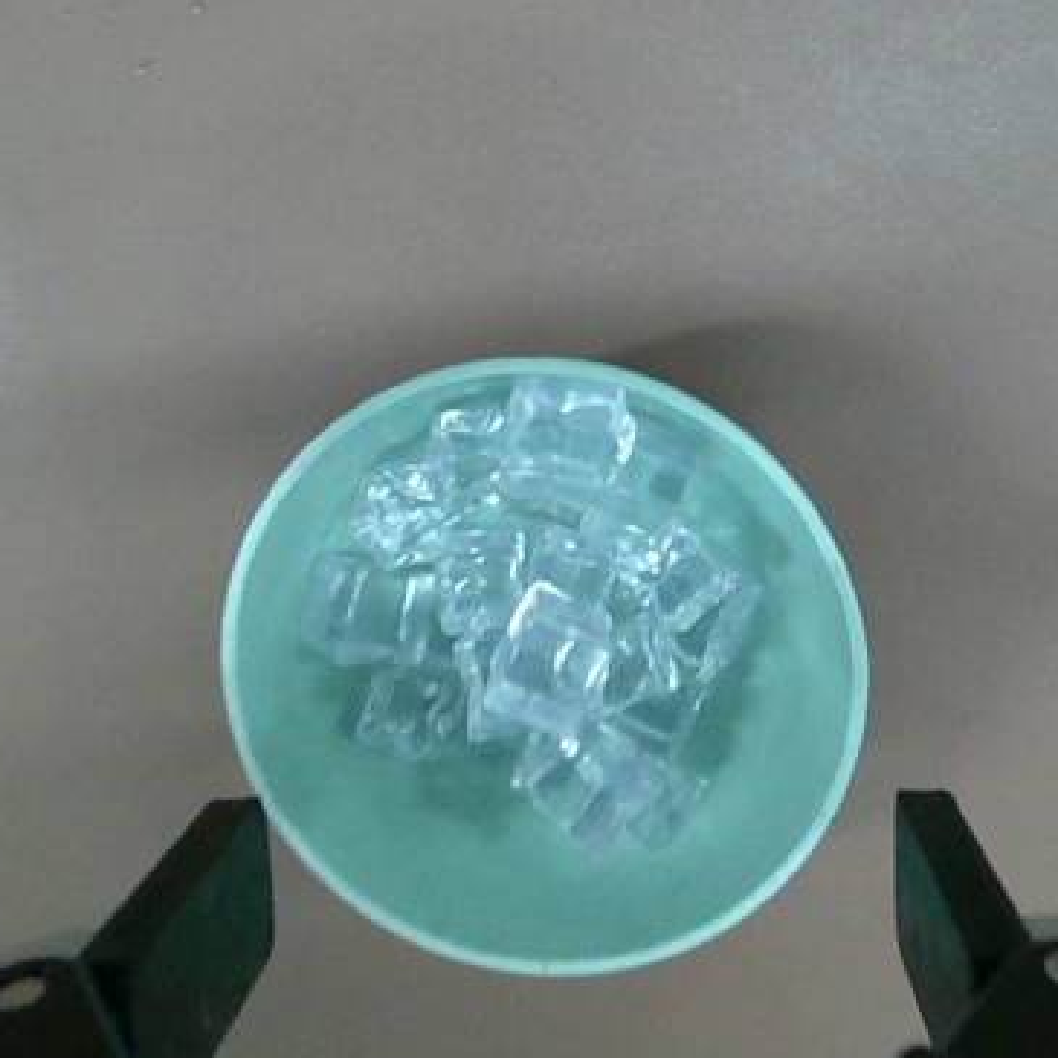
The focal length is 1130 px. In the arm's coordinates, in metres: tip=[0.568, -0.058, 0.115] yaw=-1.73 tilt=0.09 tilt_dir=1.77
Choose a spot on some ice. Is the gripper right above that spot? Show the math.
Ice: pixel (549, 662)
Where the gripper would land: (639, 618)
Error right in the picture ≈ -0.022 m
Error up in the picture ≈ -0.011 m
Picture right, in the arm's axes = (cos(yaw), sin(yaw)) = (cos(-1.73), sin(-1.73)) = (-0.159, -0.987)
Picture up, in the arm's axes = (-sin(yaw), cos(yaw)) = (0.987, -0.159)
Move = error right × picture right + error up × picture up = -0.022 × (-0.159, -0.987) + (-0.011) × (0.987, -0.159) = (-0.007, 0.023) m
Target = tip + move = (0.568, -0.058) + (-0.007, 0.023) = (0.561, -0.035) m
Distance to move = √((-0.007)² + 0.023²) = 0.024 m
Lined up (within 0.02 m)? 0.024 ≥ 0.02, so no
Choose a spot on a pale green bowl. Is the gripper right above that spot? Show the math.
Pale green bowl: pixel (433, 850)
Where the gripper would land: (639, 618)
Error right in the picture ≈ -0.049 m
Error up in the picture ≈ -0.055 m
Picture right, in the arm's axes = (cos(yaw), sin(yaw)) = (cos(-1.73), sin(-1.73)) = (-0.159, -0.987)
Picture up, in the arm's axes = (-sin(yaw), cos(yaw)) = (0.987, -0.159)
Move = error right × picture right + error up × picture up = -0.049 × (-0.159, -0.987) + (-0.055) × (0.987, -0.159) = (-0.046, 0.057) m
Target = tip + move = (0.568, -0.058) + (-0.046, 0.057) = (0.522, -0.001) m
Distance to move = √((-0.046)² + 0.057²) = 0.073 m
Lined up (within 0.02 m)? 0.073 ≥ 0.02, so no
